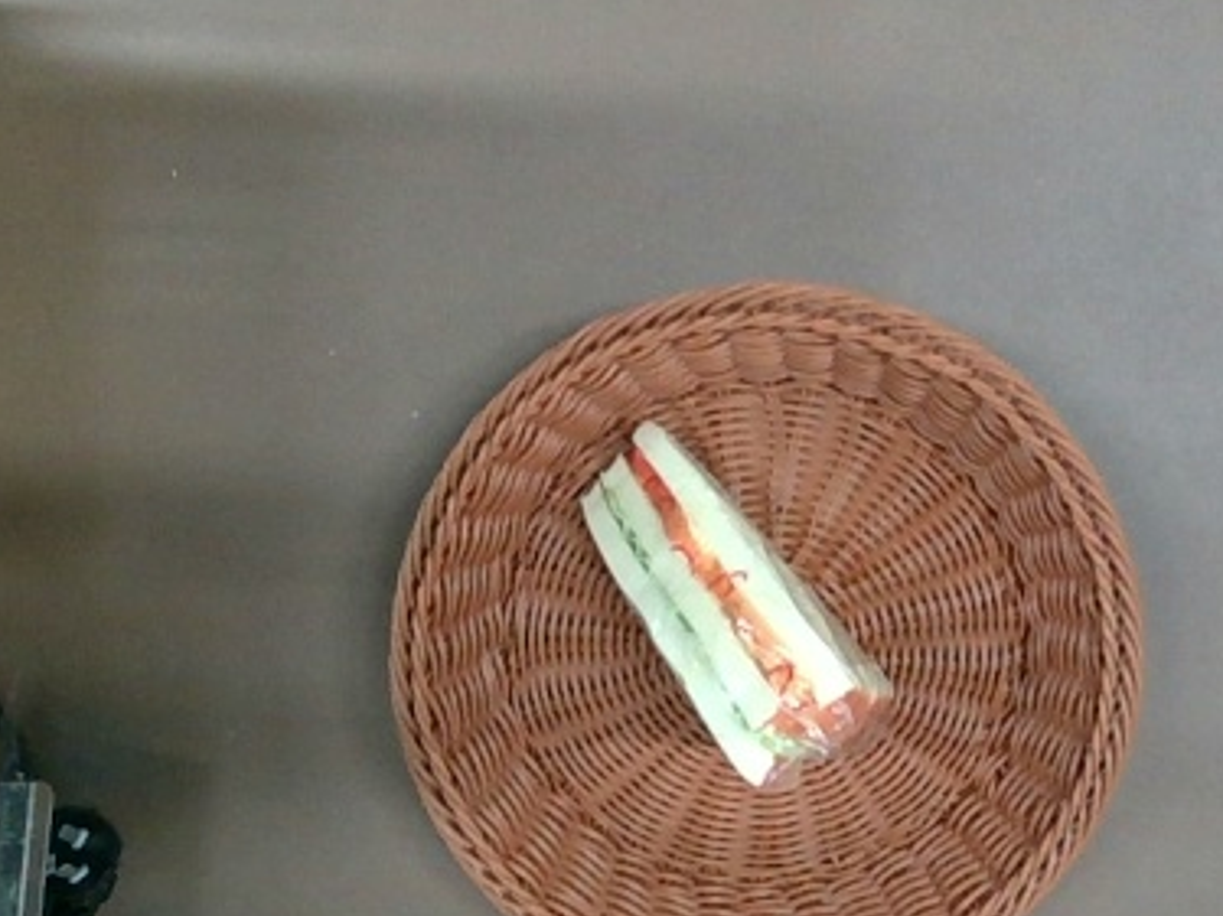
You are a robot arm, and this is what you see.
**Width of the sandwich greater than 2 centimeters? Return a boolean.**
true

**The sandwich is how far from the camera?**
It's 44.7 centimeters away.

